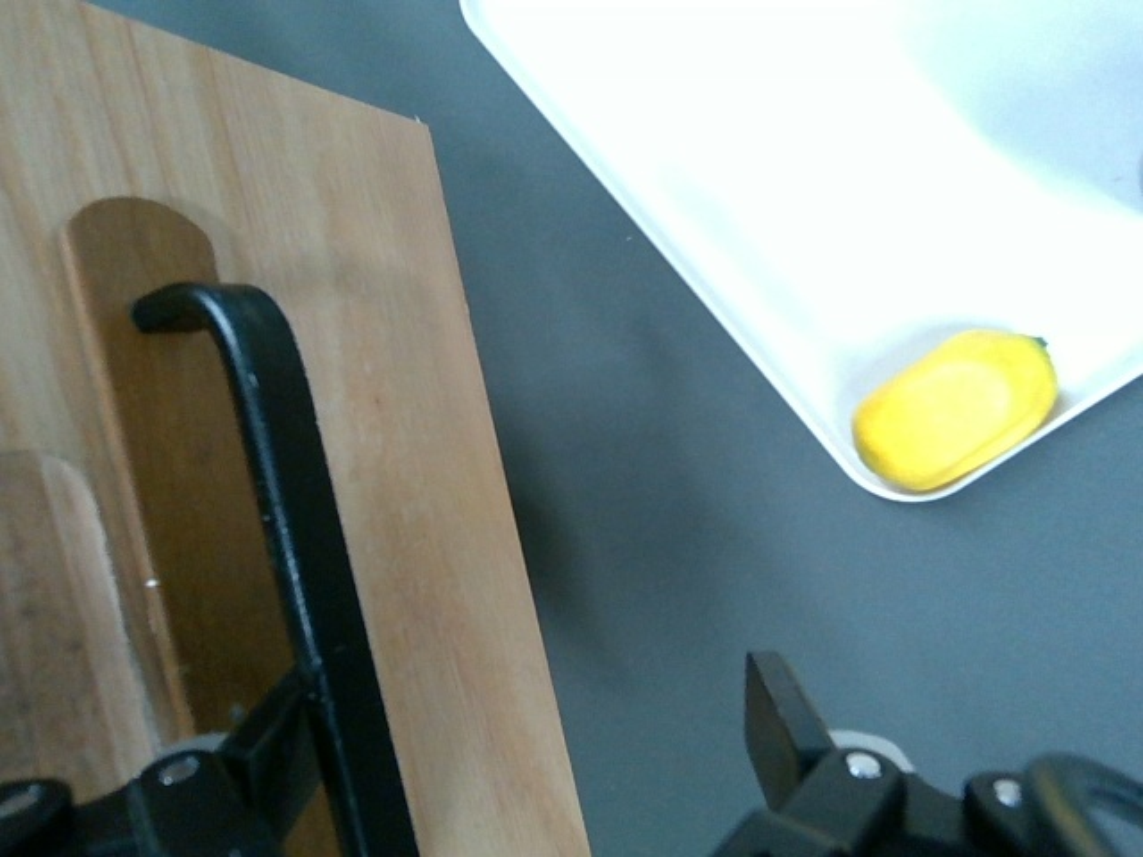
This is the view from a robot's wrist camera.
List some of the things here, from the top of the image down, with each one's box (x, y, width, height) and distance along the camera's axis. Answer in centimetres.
white tray: [461, 0, 682, 500]; 32.1 cm
yellow toy fruit: [852, 330, 205, 161]; 27.8 cm

